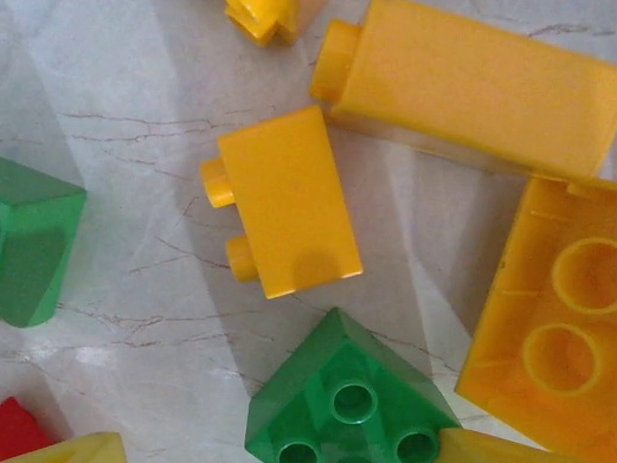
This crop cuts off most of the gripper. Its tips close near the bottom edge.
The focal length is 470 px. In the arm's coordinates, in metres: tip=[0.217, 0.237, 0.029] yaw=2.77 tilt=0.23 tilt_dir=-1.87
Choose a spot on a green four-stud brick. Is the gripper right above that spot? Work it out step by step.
Green four-stud brick: at (349, 413)
Spot straight below the gripper: (277, 455)
Offset right in the picture ≈ 0.013 m
Offset up in the picture ≈ 0.010 m
Picture right, in the arm's axes = (cos(yaw), sin(yaw)) = (cos(2.77), sin(2.77)) = (-0.932, 0.363)
Picture up, in the arm's axes = (-sin(yaw), cos(yaw)) = (-0.363, -0.932)
Move = offset right × picture right + offset up × picture up = 0.013 × (-0.932, 0.363) + 0.010 × (-0.363, -0.932) = (-0.016, -0.005) m
Target = tip + move = (0.217, 0.237) + (-0.016, -0.005) = (0.201, 0.232) m
Length of the move = √((-0.016)² + (-0.005)²) = 0.017 m
Lined up (within 0.02 m)? 0.017 < 0.02, so yes
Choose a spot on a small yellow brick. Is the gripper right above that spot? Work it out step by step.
Small yellow brick: at (288, 201)
Spot straight below the gripper: (277, 455)
Offset right in the picture ≈ 0.002 m
Offset up in the picture ≈ 0.049 m
Picture right, in the arm's axes = (cos(yaw), sin(yaw)) = (cos(2.77), sin(2.77)) = (-0.932, 0.363)
Picture up, in the arm's axes = (-sin(yaw), cos(yaw)) = (-0.363, -0.932)
Move = offset right × picture right + offset up × picture up = 0.002 × (-0.932, 0.363) + 0.049 × (-0.363, -0.932) = (-0.020, -0.045) m
Target = tip + move = (0.217, 0.237) + (-0.020, -0.045) = (0.197, 0.192) m
Length of the move = √((-0.020)² + (-0.045)²) = 0.049 m
Lined up (within 0.02 m)? 0.049 ≥ 0.02, so no
